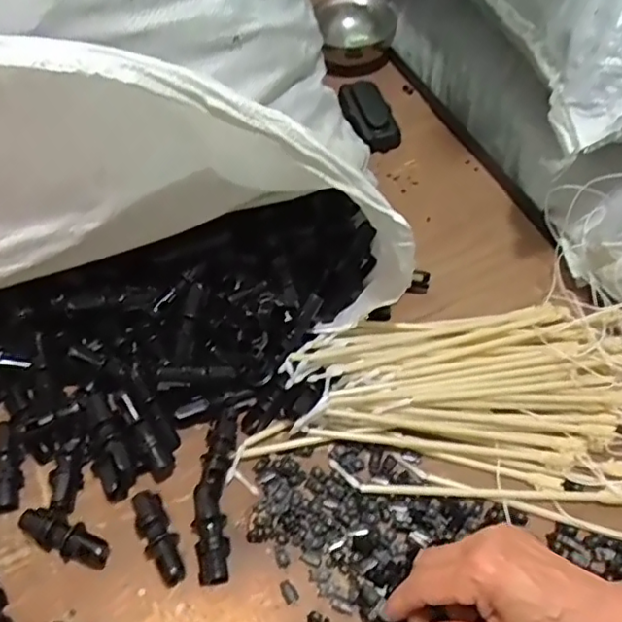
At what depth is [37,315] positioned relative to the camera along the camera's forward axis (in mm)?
494

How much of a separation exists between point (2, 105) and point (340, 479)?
339 mm

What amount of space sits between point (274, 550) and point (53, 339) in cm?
24.7

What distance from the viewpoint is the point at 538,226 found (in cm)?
61.8

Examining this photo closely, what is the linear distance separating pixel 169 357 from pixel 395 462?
0.198 metres

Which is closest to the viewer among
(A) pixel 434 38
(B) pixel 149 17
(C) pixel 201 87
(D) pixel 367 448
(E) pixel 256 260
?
(C) pixel 201 87

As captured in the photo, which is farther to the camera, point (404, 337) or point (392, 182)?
point (392, 182)

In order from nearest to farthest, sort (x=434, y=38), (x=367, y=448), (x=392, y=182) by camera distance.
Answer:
(x=367, y=448)
(x=392, y=182)
(x=434, y=38)

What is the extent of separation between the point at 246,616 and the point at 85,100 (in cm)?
34.8

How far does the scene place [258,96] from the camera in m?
0.496

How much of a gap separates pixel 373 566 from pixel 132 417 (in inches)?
8.01

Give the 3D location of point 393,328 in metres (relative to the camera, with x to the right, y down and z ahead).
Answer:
(0.070, 0.014, 0.520)

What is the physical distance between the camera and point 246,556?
43.6cm

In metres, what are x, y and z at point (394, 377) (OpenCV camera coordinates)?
(0.066, 0.053, 0.486)

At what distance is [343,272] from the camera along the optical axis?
53.5 cm

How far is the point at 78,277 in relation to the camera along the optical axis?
506 millimetres

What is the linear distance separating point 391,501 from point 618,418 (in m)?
0.190

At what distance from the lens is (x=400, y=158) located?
684 millimetres

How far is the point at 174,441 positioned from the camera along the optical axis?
18.79 inches

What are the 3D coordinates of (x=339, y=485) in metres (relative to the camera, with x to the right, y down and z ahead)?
(0.022, 0.132, 0.464)

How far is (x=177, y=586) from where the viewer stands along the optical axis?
16.62 inches

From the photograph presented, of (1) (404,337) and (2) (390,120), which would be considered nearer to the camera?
(1) (404,337)

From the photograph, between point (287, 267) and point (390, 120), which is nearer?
point (287, 267)
